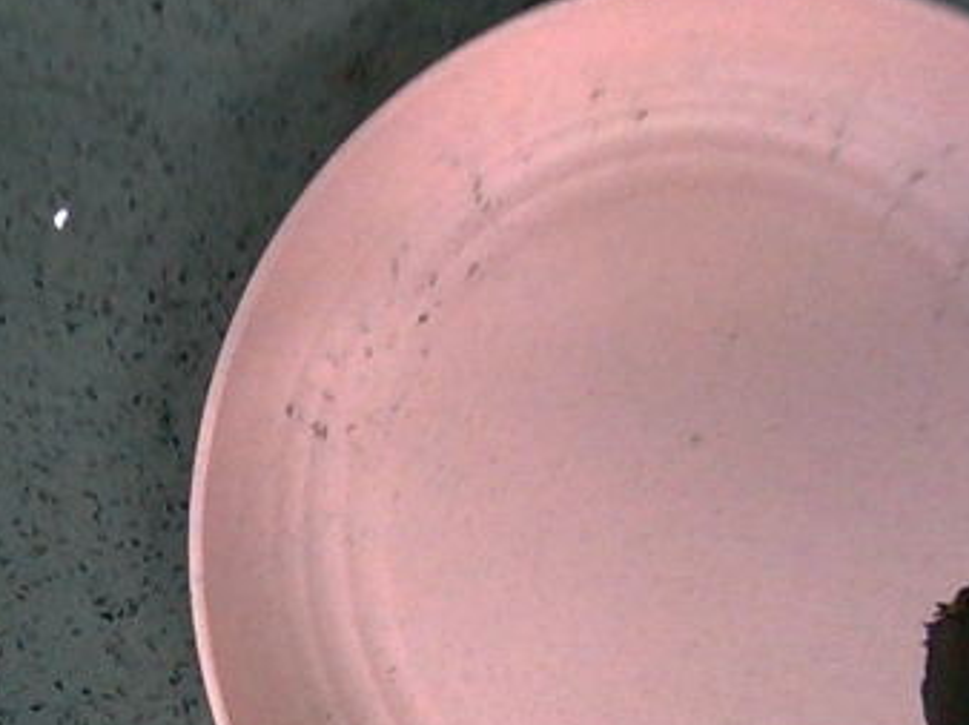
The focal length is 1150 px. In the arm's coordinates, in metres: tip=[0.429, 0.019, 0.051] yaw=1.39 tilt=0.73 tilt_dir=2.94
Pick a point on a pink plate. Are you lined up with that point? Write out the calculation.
Pink plate: at (723, 517)
Going straight down, the gripper lands at: (361, 632)
Gap right in the image ~ 0.077 m
Gap up in the image ~ 0.026 m
Image right, in the arm's axes = (cos(yaw), sin(yaw)) = (cos(1.39), sin(1.39)) = (0.180, 0.984)
Image up, in the arm's axes = (-sin(yaw), cos(yaw)) = (-0.984, 0.180)
Move = gap right * image right + gap up * image up = 0.077 * (0.180, 0.984) + 0.026 * (-0.984, 0.180) = (-0.012, 0.080) m
Goal = tip + move = (0.429, 0.019) + (-0.012, 0.080) = (0.417, 0.099) m
Length of the move = sqrt((-0.012)**2 + 0.080**2) = 0.081 m
Lined up (within 0.02 m)? 0.081 >= 0.02, so no
